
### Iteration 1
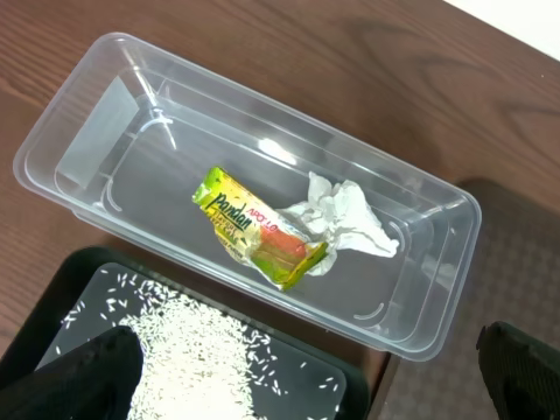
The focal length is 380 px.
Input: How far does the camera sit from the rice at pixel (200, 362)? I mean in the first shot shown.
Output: approximately 33.6 cm

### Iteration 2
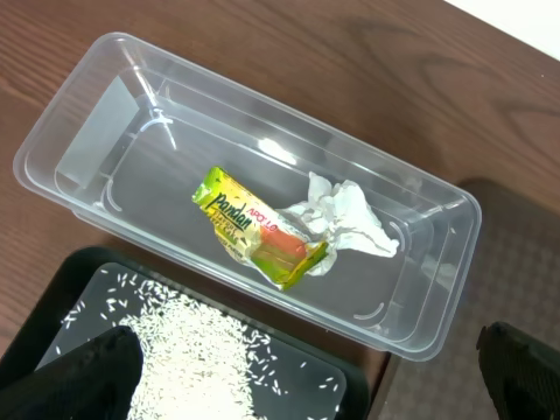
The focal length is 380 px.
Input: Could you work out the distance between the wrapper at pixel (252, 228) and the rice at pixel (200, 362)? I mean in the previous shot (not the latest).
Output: approximately 12.6 cm
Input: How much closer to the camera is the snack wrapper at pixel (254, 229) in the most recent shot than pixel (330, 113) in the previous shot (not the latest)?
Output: 6.5 cm
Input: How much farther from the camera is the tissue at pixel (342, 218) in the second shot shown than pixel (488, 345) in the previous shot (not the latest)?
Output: 24.6 cm
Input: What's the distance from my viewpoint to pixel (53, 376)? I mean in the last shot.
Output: approximately 7.0 cm
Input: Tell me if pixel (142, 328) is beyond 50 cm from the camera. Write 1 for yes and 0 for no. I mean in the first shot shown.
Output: 0
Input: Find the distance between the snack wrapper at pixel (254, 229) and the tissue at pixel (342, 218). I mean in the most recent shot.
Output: approximately 7.9 cm
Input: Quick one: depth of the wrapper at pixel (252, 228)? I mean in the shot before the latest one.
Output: approximately 34.5 cm
